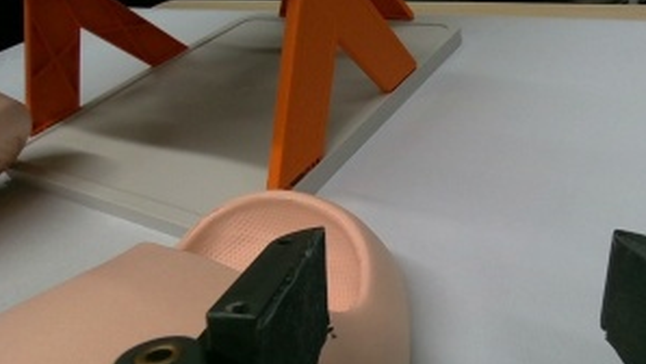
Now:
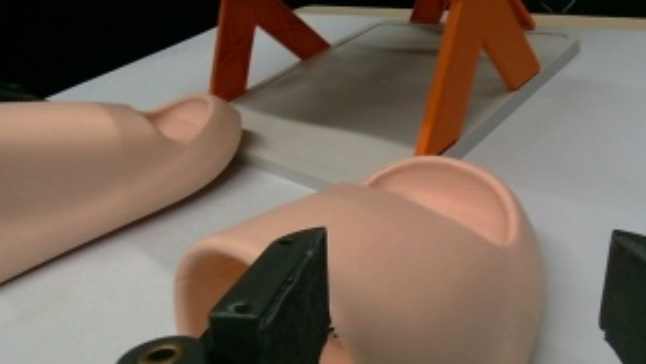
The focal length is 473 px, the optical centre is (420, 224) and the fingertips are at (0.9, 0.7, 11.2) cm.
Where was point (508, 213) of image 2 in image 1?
[360, 261]
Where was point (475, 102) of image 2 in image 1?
[342, 110]
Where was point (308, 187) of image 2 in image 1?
[149, 228]
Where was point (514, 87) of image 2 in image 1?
[388, 89]
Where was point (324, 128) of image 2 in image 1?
[169, 151]
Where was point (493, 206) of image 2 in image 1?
[345, 251]
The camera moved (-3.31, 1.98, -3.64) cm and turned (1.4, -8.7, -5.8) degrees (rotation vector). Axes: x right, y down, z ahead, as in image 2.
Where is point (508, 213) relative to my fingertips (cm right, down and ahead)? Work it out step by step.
Match in image 1: (360, 261)
Lens distortion: small
Without the rotation = (360, 261) rotated by (-1.4, 8.7, 5.8) degrees = (428, 270)
Parallax in x = 428 - 508 = -80 px
Pixels from centre = 428 - 420 = 8 px
Depth = (focal length × move right - pixels from centre × move ahead) / parallax = (473 × (-3.31) - 8 × (-3.64)) / (-80) = (-1565.63 - (-29.12)) / (-80) = -1536.51 / (-80) = 19.2 cm
Right of the camera = (x - centre x) × depth / focal length = (508 - 420) × 19.2 / 473 = 3.6 cm
Down from the camera = (y - centre y) × depth / focal length = (213 - 224) × 19.2 / 473 = -0.4 cm
Offset = (right, down, depth) - fingertips = (3.6, -0.4, 19.2) - (0.9, 0.7, 11.2) = (2.7, -1.1, 8.0) cm
Between the fingers? no
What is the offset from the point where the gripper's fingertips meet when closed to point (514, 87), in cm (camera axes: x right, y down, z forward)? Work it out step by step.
Match in image 1: (388, 89)
Lens distortion: small
Without the rotation = (388, 89) rotated by (-1.4, 8.7, 5.8) degrees = (473, 102)
Parallax in x = 473 - 514 = -41 px
Pixels from centre = 473 - 420 = 53 px
Depth = (focal length × move right - pixels from centre × move ahead) / parallax = (473 × (-3.31) - 53 × (-3.64)) / (-41) = (-1565.63 - (-192.92)) / (-41) = -1372.71 / (-41) = 33.5 cm
Right of the camera = (x - centre x) × depth / focal length = (514 - 420) × 33.5 / 473 = 6.7 cm
Down from the camera = (y - centre y) × depth / focal length = (87 - 224) × 33.5 / 473 = -9.7 cm
Offset = (right, down, depth) - fingertips = (6.7, -9.7, 33.5) - (0.9, 0.7, 11.2) = (5.8, -10.4, 22.3) cm
Between the fingers? no
